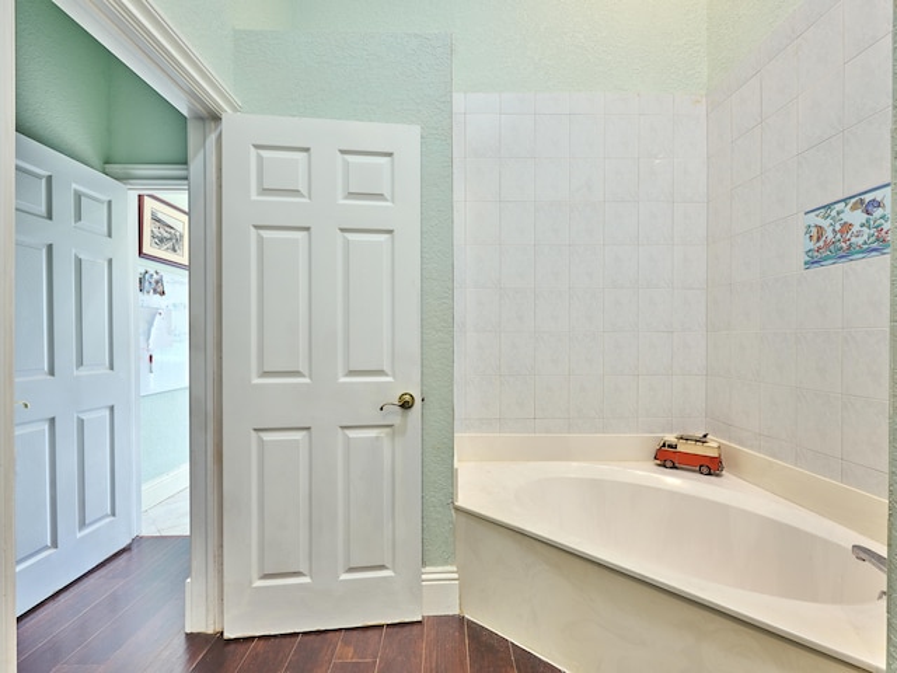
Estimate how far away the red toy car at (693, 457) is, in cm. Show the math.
Endpoints: (654, 452), (724, 465)
Actual size ≈ 34.5 cm
Apparent size = √((724 - 654)² + (465 - 452)²) = 71 px
Focal length ≈ 480 px
Distance from the camera = focal length × actual size / apparent size = 480 × 34.5 / 71 = 233.2 cm
